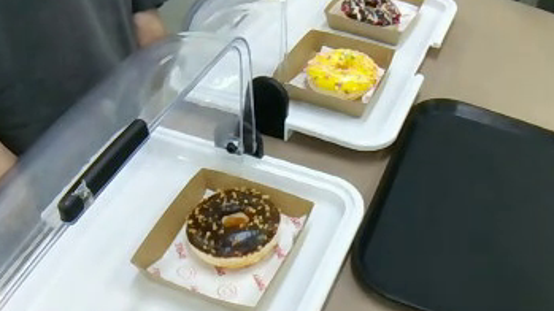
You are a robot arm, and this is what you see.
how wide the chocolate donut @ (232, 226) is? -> 8.9 centimetres
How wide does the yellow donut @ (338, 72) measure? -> 9.3 centimetres
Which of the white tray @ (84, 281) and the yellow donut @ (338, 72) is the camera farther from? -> the yellow donut
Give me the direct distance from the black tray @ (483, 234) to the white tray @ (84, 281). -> 41.6 centimetres
